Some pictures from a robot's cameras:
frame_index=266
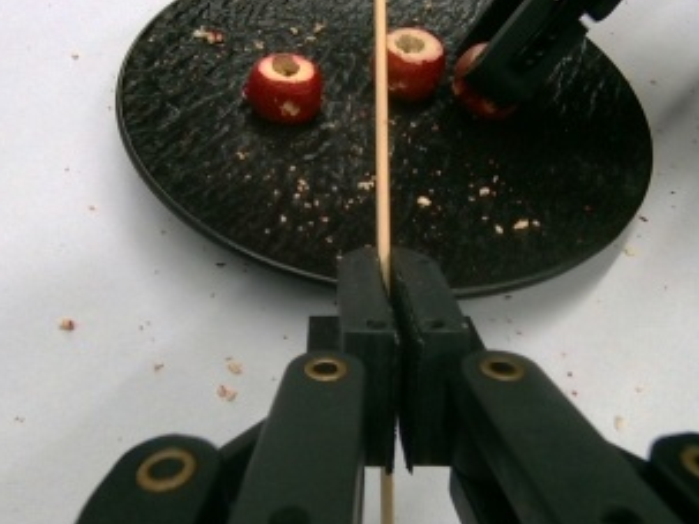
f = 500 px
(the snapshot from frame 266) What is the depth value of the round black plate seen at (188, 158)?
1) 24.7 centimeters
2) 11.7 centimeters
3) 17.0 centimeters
3)
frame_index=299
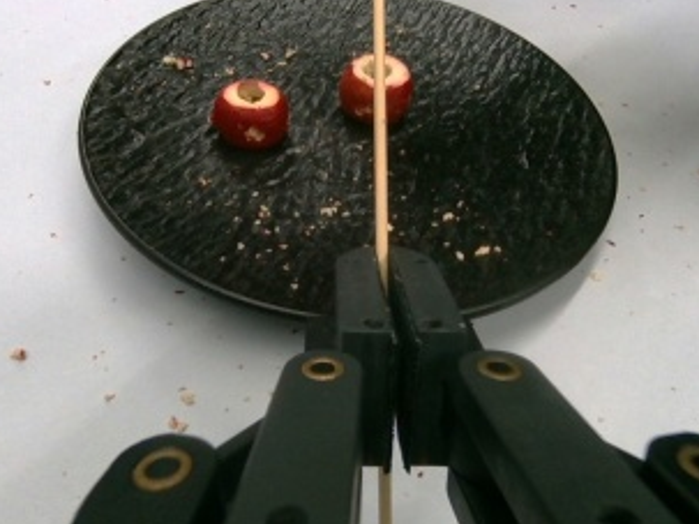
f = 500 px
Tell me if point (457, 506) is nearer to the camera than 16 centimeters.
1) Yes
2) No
1)
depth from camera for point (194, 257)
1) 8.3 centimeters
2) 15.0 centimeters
2)
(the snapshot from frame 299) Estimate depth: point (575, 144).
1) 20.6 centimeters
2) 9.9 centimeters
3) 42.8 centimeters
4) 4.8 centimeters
1)
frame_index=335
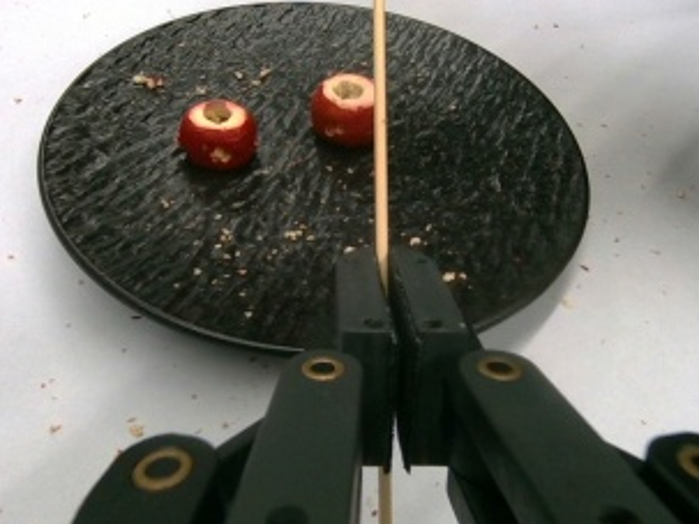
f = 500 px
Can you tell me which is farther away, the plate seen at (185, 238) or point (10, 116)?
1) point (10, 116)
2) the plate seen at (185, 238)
1)
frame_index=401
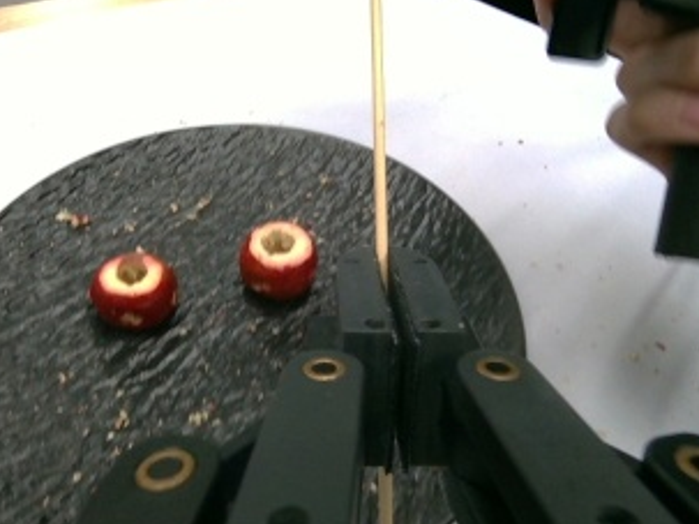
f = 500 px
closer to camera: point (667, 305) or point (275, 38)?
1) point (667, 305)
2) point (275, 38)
1)
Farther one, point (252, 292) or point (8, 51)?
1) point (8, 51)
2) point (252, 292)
1)
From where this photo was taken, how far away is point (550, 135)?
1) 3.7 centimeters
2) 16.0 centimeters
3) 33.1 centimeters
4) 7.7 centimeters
3)
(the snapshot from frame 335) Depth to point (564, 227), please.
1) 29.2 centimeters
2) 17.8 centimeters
2)
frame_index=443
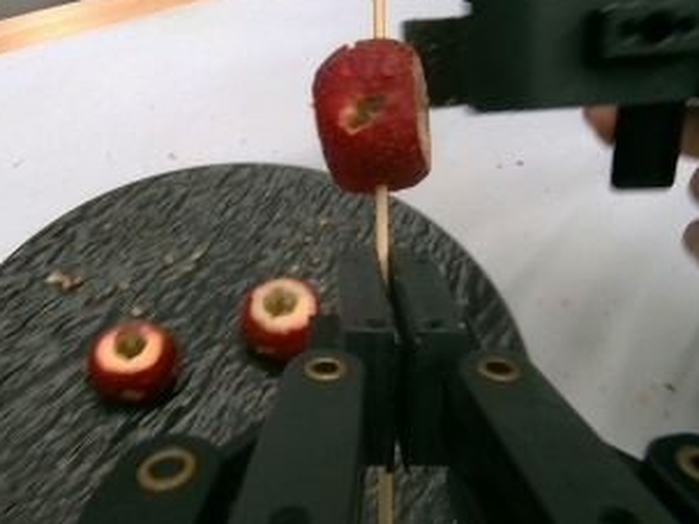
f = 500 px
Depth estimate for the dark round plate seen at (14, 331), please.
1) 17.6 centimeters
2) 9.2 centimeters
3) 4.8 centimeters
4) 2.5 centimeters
1)
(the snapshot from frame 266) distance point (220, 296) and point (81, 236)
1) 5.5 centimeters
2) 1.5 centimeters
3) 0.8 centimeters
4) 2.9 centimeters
1)
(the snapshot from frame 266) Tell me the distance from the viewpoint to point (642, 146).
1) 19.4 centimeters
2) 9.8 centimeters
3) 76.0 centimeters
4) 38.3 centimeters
1)
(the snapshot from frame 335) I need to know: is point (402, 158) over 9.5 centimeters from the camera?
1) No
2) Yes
2)
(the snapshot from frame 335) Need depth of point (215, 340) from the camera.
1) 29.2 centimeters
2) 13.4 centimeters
2)
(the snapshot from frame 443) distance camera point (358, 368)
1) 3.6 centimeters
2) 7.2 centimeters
2)
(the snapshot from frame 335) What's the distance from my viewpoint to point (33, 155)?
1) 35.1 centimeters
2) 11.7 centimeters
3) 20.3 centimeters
3)
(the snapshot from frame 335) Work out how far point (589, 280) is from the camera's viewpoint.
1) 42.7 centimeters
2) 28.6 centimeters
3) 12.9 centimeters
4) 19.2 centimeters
4)
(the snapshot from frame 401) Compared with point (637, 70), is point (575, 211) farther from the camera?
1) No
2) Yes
2)
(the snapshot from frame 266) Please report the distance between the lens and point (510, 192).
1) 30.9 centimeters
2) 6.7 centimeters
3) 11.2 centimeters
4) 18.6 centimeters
4)
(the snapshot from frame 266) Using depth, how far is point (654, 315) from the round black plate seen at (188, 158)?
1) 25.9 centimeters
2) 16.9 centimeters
2)
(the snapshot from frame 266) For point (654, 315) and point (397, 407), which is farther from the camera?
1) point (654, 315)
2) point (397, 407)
1)
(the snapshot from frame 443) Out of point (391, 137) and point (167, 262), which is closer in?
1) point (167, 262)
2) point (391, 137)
2)
